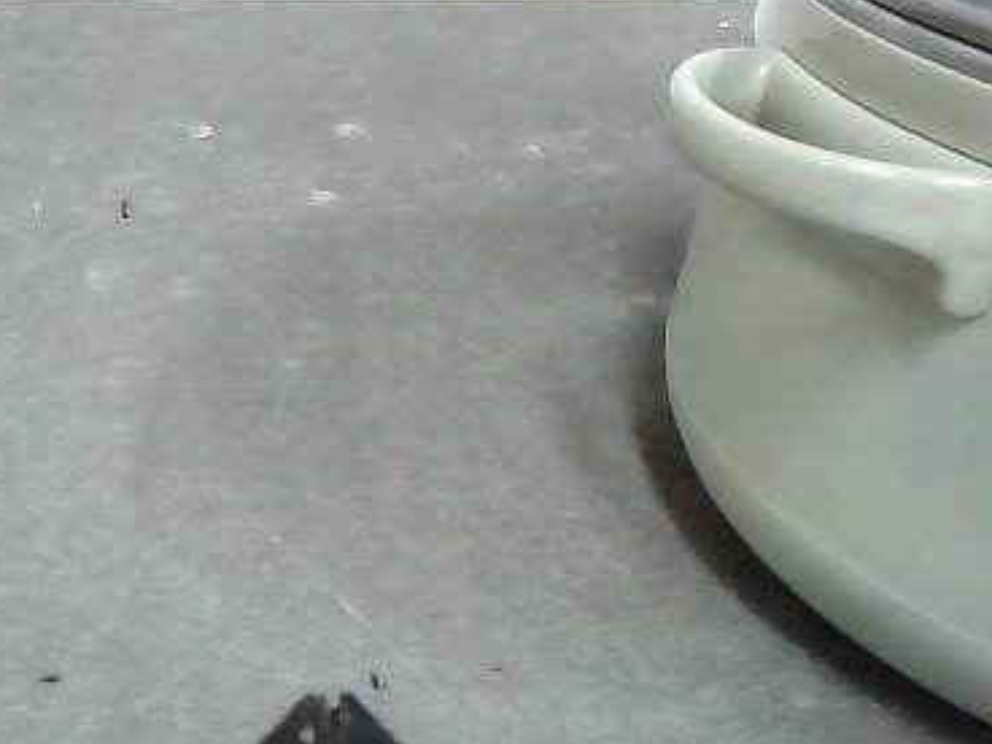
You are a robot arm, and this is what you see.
1. Starting from the middle of the photo, should the arm slide right or left to avoid the pot side handle?
left
2. Which way should the camera turn, left or right, for the pot side handle to still be visible after whatever is at the centre of the current view has left the frame?
right
